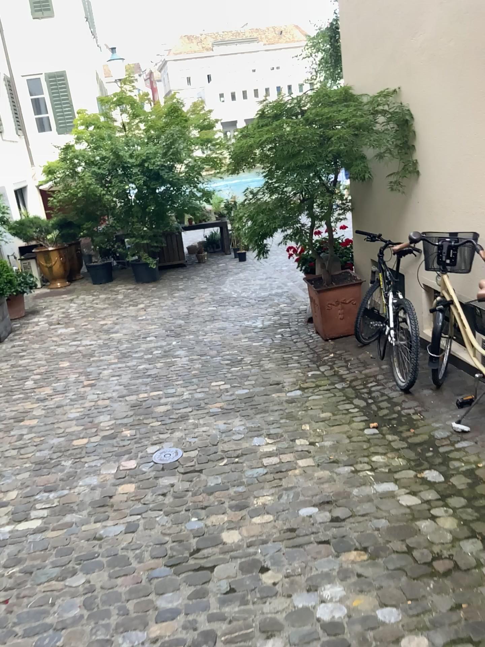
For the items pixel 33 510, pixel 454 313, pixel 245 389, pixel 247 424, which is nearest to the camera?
pixel 33 510

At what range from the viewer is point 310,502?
2734 mm

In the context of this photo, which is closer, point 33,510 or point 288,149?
point 33,510

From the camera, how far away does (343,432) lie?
3461 mm

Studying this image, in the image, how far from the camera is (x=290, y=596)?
213cm

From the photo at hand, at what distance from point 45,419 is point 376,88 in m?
3.96

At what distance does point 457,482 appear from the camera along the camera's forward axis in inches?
109

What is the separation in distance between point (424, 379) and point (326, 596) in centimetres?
227

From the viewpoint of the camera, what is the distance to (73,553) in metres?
2.55

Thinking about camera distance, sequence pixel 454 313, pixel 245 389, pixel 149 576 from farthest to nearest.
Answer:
pixel 245 389
pixel 454 313
pixel 149 576

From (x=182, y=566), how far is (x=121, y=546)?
1.18 ft

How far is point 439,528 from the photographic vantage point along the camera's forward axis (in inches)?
96.2

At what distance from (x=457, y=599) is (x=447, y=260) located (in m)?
2.08

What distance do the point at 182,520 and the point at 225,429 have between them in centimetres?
103

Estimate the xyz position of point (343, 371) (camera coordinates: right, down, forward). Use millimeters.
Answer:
(853, 460, 4504)

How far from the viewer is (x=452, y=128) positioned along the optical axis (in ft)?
11.7

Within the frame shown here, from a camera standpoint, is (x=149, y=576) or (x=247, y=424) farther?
(x=247, y=424)

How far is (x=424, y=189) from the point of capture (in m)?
4.12

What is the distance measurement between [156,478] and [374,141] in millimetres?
2984

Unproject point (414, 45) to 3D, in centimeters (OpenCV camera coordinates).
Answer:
(125, -196, 390)

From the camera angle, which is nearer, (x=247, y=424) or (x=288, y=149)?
(x=247, y=424)

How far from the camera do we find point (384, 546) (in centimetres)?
237

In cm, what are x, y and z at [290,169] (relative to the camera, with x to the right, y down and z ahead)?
(41, -122, 449)
